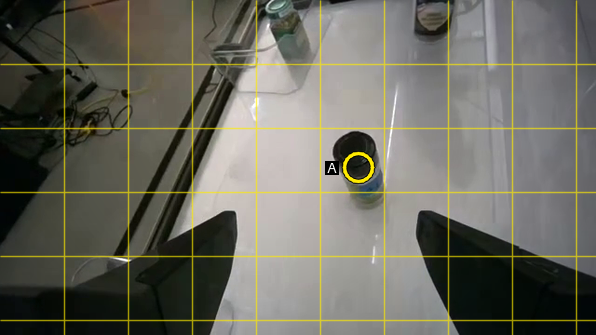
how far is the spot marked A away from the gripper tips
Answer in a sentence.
The fingertips are 19.9 cm from the spot marked A.
